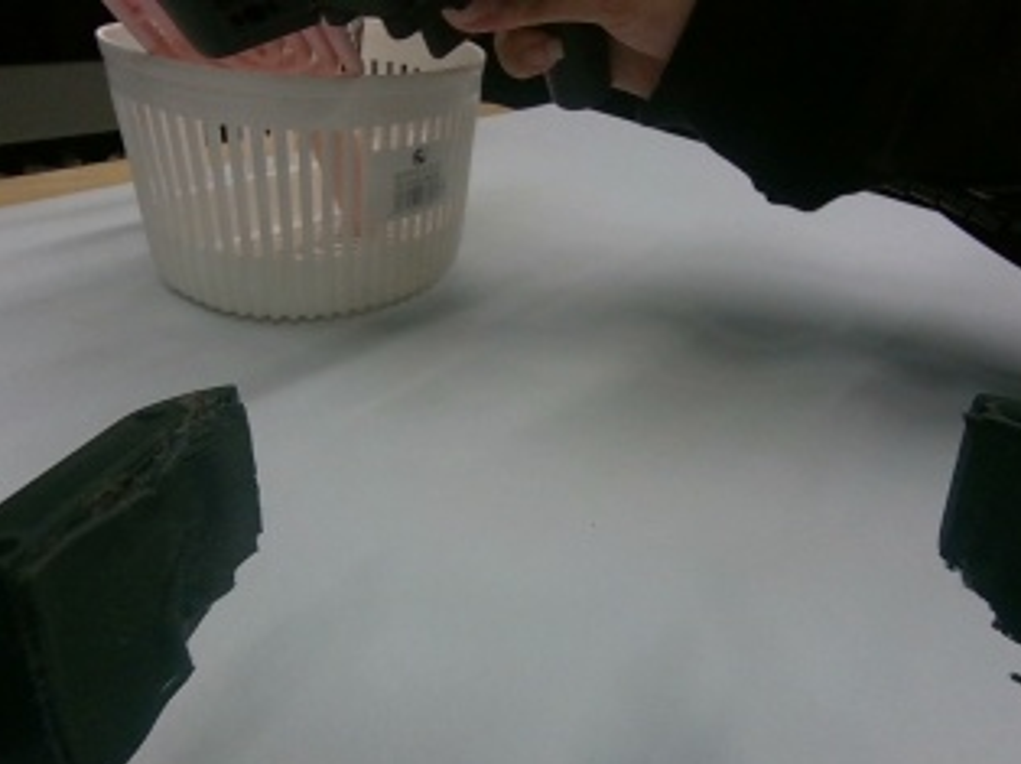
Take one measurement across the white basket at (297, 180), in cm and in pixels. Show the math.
Physical size ~ 13.8 cm
Edge pixels: (131, 170), (469, 170)
Apparent size = 469 - 131 = 338 px
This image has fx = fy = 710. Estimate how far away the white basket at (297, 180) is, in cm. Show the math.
Depth = focal length * physical size / apparent size = 710 * 13.8 / 338 = 29.0 cm
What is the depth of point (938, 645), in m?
0.20
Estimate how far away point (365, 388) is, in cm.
27.2
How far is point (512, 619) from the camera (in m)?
0.19
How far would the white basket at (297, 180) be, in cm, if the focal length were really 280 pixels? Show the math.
Depth = focal length * physical size / apparent size = 280 * 13.8 / 338 = 11.4 cm
